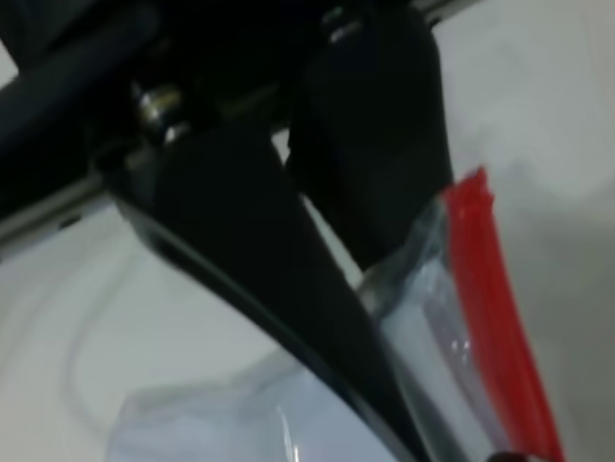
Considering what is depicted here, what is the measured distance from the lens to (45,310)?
353 mm

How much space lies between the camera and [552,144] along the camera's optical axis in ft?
0.953

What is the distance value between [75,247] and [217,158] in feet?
0.776

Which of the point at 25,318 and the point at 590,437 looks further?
the point at 25,318

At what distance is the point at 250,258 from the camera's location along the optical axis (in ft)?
0.454

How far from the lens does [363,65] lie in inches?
6.24

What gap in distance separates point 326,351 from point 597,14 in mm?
214

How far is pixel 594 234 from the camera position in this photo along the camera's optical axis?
26.8 cm

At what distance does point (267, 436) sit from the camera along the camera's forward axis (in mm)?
278

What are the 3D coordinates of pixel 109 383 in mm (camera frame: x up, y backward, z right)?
(-52, -319, -68)

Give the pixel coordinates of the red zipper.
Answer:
(490, 298)

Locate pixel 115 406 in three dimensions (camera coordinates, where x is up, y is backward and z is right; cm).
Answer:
(-5.9, -31.2, -6.4)

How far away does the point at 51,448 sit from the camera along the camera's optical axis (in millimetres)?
315

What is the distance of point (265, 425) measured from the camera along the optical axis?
281mm

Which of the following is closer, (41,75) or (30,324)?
(41,75)

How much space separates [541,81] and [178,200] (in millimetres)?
196

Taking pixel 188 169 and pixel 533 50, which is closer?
pixel 188 169

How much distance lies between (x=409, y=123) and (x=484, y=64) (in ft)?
0.563
